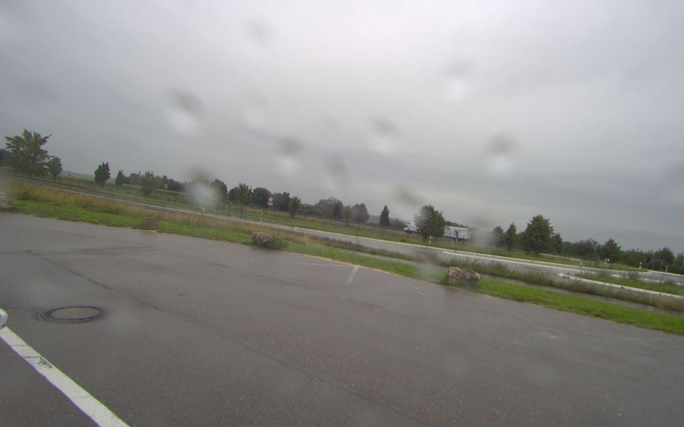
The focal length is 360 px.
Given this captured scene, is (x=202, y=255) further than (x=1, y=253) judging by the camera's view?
Yes

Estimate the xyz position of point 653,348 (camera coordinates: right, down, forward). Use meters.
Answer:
(5.07, 2.11, 5.76)

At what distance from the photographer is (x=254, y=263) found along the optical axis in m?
9.36

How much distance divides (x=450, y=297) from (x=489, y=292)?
67.4 inches

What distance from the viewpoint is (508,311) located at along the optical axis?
7.16 m

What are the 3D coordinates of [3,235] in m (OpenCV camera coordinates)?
(-8.15, 0.51, 8.83)

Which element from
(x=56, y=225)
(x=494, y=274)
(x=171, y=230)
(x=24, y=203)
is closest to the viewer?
(x=56, y=225)

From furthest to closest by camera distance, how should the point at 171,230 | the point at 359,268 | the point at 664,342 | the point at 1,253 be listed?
the point at 171,230 → the point at 359,268 → the point at 1,253 → the point at 664,342

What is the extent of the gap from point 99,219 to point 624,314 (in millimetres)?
16636

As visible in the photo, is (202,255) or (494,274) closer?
(202,255)

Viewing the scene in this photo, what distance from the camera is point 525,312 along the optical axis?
723 centimetres

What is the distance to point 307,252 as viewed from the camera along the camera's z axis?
12475mm

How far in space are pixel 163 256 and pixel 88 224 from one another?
5996 mm

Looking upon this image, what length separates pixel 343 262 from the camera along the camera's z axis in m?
11.2

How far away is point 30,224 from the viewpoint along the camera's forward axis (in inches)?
436

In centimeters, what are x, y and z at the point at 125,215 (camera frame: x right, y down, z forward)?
(-927, 11, 1569)

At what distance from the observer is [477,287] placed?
9.51 meters

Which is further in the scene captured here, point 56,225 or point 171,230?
point 171,230

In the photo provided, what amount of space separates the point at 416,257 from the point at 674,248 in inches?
3068

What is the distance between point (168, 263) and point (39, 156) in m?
62.6

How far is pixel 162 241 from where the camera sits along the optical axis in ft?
36.9

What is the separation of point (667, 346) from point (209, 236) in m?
12.7

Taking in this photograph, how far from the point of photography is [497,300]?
8.19 metres
